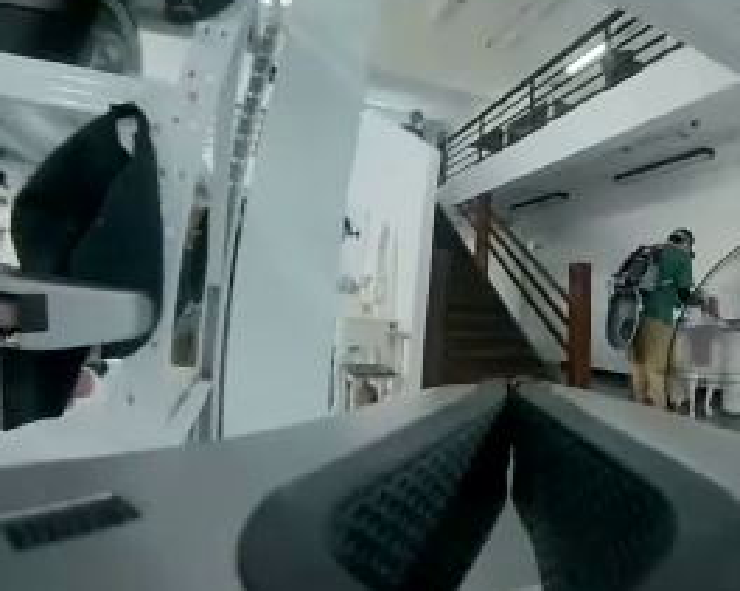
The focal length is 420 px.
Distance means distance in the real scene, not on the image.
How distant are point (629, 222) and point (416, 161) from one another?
2907 mm

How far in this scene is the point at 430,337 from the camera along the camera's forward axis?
3.14 metres

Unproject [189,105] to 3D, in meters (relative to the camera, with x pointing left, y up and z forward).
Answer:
(0.222, 0.204, 0.465)

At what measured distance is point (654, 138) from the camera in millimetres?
3220

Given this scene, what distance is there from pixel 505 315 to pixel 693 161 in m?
2.58

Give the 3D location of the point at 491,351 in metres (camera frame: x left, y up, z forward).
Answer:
(-1.132, -0.571, 4.019)

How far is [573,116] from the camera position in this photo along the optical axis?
3.44 m

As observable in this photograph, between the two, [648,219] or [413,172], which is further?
[648,219]

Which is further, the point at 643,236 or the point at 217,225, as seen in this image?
the point at 643,236

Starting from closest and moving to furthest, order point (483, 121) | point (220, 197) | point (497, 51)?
point (220, 197), point (483, 121), point (497, 51)

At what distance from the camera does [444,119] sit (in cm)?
791.8

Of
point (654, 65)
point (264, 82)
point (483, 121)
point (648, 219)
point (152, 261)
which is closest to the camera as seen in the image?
point (152, 261)

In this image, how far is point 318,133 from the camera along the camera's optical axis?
0.94 metres

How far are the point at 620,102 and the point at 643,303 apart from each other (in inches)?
68.12

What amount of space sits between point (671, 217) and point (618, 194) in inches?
36.63

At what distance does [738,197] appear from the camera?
2.81 meters

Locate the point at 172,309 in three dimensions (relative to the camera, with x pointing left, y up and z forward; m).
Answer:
(0.207, -0.021, 0.463)

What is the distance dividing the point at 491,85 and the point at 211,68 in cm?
810.2

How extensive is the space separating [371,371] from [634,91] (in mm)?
2998

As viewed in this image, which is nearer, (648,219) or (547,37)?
(648,219)

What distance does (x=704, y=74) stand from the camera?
1905mm

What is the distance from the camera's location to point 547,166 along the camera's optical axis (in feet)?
12.98

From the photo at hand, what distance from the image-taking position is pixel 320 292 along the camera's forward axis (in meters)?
0.96
